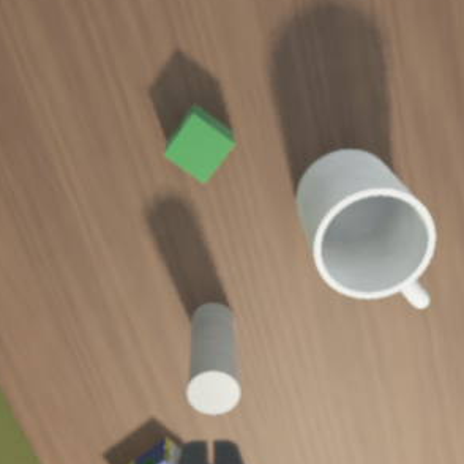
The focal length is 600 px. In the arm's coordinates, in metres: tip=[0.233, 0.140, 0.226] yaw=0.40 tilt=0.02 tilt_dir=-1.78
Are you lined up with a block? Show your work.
Block: at (199, 144)
Spot straight below the gripper: (211, 98)
Error right in the image ≈ -0.008 m
Error up in the image ≈ -0.022 m
Image right, in the arm's axes = (cos(yaw), sin(yaw)) = (cos(0.40), sin(0.40)) = (0.921, 0.389)
Image up, in the arm's axes = (-sin(yaw), cos(yaw)) = (-0.389, 0.921)
Move = error right * image right + error up * image up = -0.008 * (0.921, 0.389) + (-0.022) * (-0.389, 0.921) = (0.001, -0.023) m
New position = tip + move = (0.233, 0.140) + (0.001, -0.023) = (0.234, 0.117) m
Length of the move = sqrt(0.001^2 + (-0.023)^2) = 0.023 m
Lined up (within 0.02 m)? 0.023 >= 0.02, so no
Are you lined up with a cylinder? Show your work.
Cylinder: at (213, 360)
Spot straight below the gripper: (211, 98)
Error right in the image ≈ -0.001 m
Error up in the image ≈ -0.146 m
Image right, in the arm's axes = (cos(yaw), sin(yaw)) = (cos(0.40), sin(0.40)) = (0.921, 0.389)
Image up, in the arm's axes = (-sin(yaw), cos(yaw)) = (-0.389, 0.921)
Move = error right * image right + error up * image up = -0.001 * (0.921, 0.389) + (-0.146) * (-0.389, 0.921) = (0.056, -0.135) m
New position = tip + move = (0.233, 0.140) + (0.056, -0.135) = (0.289, 0.005) m
Length of the move = sqrt(0.056^2 + (-0.135)^2) = 0.146 m
Lined up (within 0.02 m)? 0.146 >= 0.02, so no
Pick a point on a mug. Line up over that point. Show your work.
Mug: at (365, 229)
Spot straight below the gripper: (211, 98)
Error right in the image ≈ 0.103 m
Error up in the image ≈ -0.089 m
Image right, in the arm's axes = (cos(yaw), sin(yaw)) = (cos(0.40), sin(0.40)) = (0.921, 0.389)
Image up, in the arm's axes = (-sin(yaw), cos(yaw)) = (-0.389, 0.921)
Move = error right * image right + error up * image up = 0.103 * (0.921, 0.389) + (-0.089) * (-0.389, 0.921) = (0.129, -0.042) m
New position = tip + move = (0.233, 0.140) + (0.129, -0.042) = (0.362, 0.098) m
Length of the move = sqrt(0.129^2 + (-0.042)^2) = 0.136 m
Lined up to begin with (within 0.02 m)? 0.136 >= 0.02, so no
